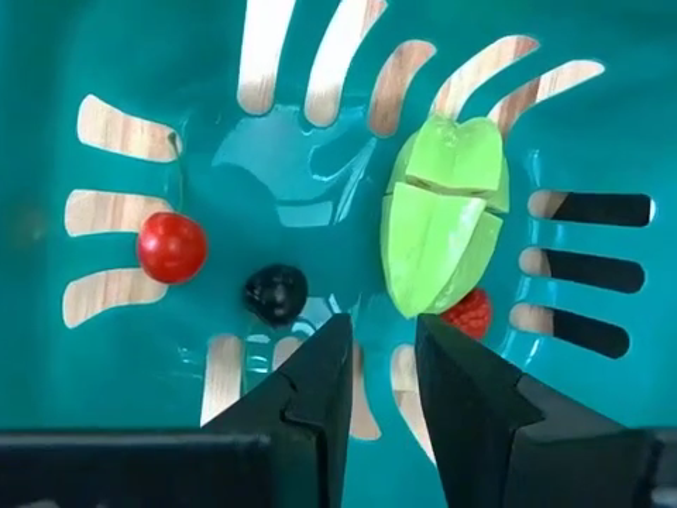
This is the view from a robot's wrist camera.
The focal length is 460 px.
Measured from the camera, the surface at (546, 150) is 20.1 centimeters away.
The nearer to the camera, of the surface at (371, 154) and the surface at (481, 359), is the surface at (481, 359).
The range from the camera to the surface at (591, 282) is 19.7 centimeters.
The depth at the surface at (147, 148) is 17.0 centimeters.
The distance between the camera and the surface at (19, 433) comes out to 3.5 centimeters.
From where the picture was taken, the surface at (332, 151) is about 18.8 centimeters away.
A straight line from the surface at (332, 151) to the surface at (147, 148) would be 7.0 centimeters long.
